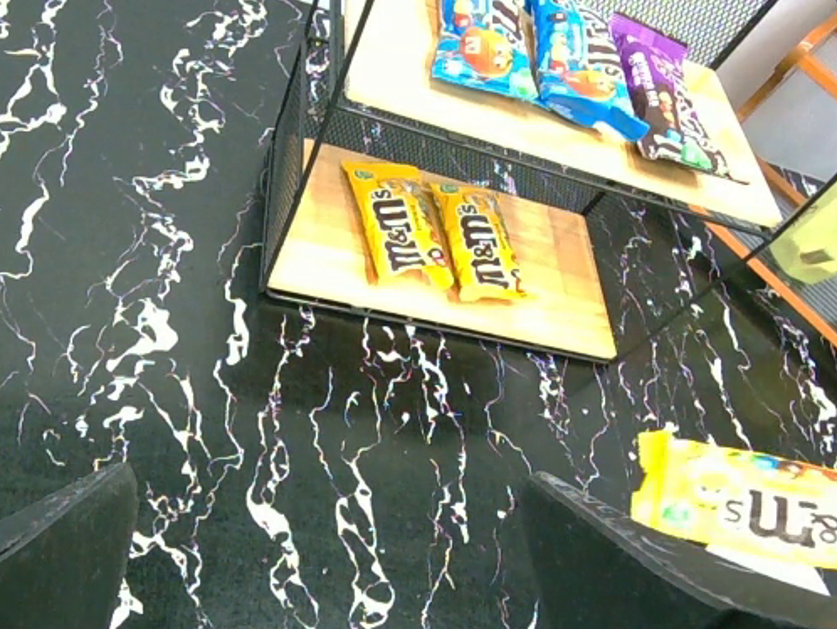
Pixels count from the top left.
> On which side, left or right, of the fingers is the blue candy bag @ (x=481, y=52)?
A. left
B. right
B. right
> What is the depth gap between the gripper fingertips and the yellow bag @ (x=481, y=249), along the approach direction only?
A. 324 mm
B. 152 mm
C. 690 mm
A. 324 mm
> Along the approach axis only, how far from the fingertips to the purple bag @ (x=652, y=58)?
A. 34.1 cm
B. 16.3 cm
A. 34.1 cm
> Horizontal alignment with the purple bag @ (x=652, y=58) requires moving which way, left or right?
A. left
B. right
B. right
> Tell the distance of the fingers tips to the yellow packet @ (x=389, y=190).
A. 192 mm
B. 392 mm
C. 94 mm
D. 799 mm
B. 392 mm
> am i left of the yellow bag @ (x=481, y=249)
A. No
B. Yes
B. Yes
